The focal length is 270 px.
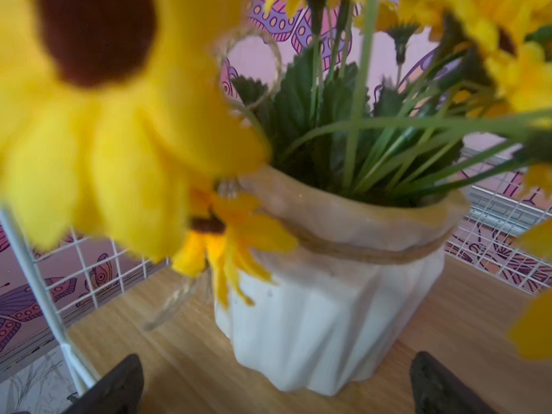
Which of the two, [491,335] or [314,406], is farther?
[491,335]

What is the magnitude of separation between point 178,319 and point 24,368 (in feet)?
1.843

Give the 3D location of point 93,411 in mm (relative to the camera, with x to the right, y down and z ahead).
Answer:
(-48, 50, 70)

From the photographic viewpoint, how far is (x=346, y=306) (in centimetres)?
7.7

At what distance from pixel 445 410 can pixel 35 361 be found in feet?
2.145

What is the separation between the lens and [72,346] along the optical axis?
110 mm

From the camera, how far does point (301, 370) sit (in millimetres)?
95

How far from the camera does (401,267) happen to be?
0.078 m

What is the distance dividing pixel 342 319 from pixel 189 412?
0.212 ft

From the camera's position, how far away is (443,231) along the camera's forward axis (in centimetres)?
7.8

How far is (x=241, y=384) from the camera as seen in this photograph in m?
0.105

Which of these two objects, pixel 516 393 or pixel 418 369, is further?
pixel 516 393

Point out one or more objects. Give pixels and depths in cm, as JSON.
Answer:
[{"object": "top-shelf sunflower pot", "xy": [328, 324], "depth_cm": 8.1}]

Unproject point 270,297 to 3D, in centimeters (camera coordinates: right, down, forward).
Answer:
(-0.2, 2.6, 8.4)

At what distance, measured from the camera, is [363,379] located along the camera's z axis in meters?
0.111

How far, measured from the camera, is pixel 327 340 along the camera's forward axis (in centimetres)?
8.6

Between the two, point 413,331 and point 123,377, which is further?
point 413,331

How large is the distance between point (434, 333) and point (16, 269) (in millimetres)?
650
